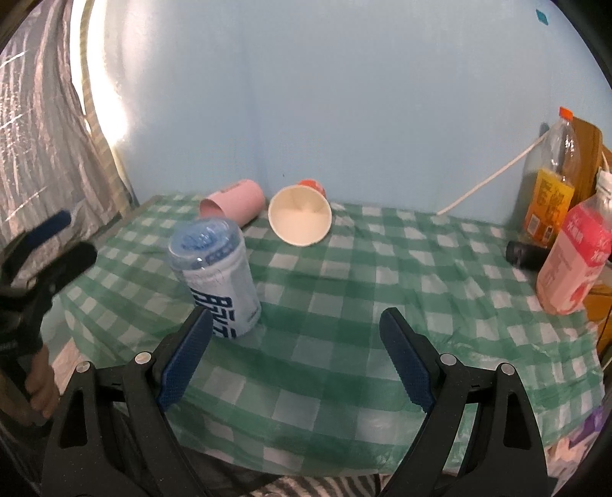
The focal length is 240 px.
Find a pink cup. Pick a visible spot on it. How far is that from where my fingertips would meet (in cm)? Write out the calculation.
Where the fingertips would meet: at (299, 312), depth ≈ 12.9 cm
Pink cup: at (241, 200), depth ≈ 35.6 cm
Forward = object depth - fingertip depth = 35.6 - 12.9 = 22.7 cm
Right of the fingertips ≈ -8.9 cm
Down from the fingertips ≈ -11.0 cm
Straight-line distance = sqrt(forward^2 + right^2 + down^2) = sqrt(22.7^2 + (-8.9)^2 + (-11.0)^2) = 26.7 cm
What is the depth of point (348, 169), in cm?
40.0
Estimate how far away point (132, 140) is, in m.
0.500
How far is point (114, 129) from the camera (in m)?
0.494
